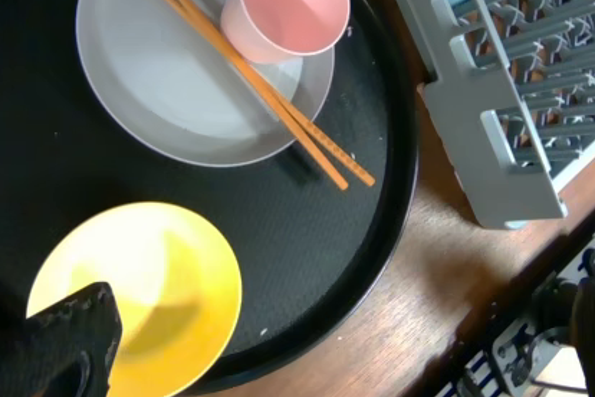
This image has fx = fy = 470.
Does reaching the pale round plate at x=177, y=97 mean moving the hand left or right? left
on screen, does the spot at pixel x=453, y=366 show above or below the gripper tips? below
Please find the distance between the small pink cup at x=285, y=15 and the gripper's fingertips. around 11.2 inches
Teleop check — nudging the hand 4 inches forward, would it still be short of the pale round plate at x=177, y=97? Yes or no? yes
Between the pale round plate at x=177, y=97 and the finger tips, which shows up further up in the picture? the pale round plate at x=177, y=97
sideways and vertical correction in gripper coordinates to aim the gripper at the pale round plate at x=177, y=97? left: 4.9 inches; down: 1.9 inches
